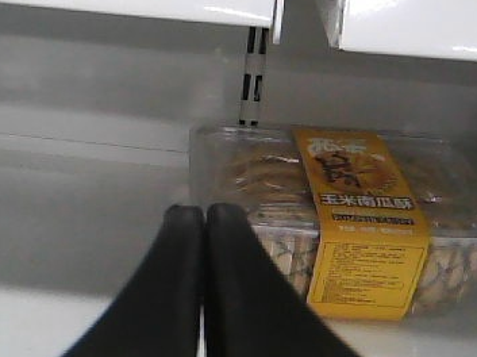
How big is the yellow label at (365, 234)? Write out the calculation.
Actual span: about 15.5 cm
Endpoints: (356, 131), (373, 317)
Span in the image = sqrt((373 - 356)^2 + (317 - 131)^2) = 187 px
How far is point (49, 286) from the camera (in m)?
0.51
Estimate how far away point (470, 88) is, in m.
0.62
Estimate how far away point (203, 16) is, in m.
0.25
